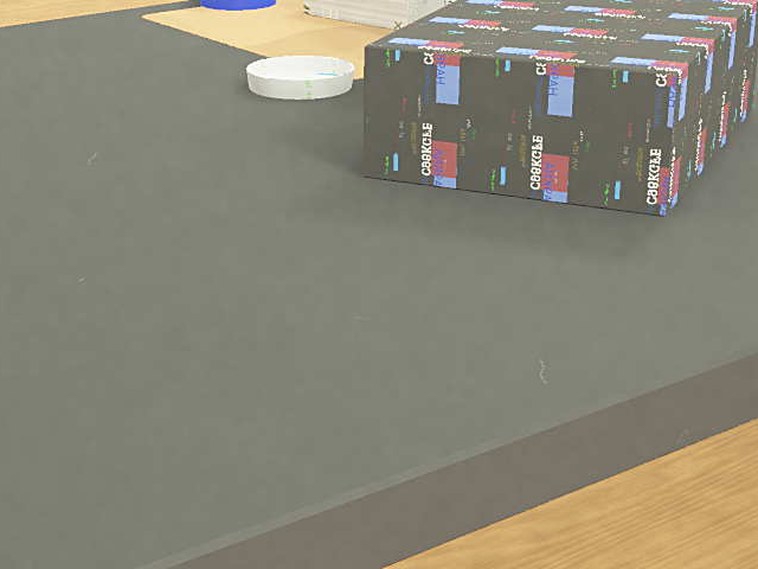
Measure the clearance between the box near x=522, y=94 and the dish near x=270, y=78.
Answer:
around 2.8 in
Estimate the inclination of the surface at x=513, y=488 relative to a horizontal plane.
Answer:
around 90 deg
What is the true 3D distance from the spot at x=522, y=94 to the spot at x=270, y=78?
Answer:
around 8.6 in
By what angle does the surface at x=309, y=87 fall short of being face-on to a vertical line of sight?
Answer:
around 85 deg
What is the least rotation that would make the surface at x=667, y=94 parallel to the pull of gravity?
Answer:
around 0 deg
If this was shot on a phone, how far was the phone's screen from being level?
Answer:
around 69 deg
